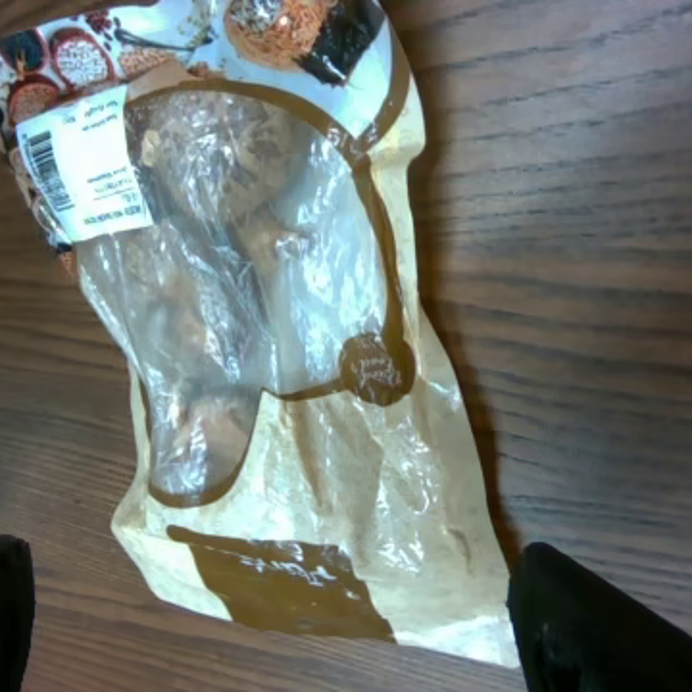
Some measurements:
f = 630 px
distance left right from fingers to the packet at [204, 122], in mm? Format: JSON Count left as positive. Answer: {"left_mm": 22}
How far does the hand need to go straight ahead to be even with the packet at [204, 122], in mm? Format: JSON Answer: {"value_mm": 97}
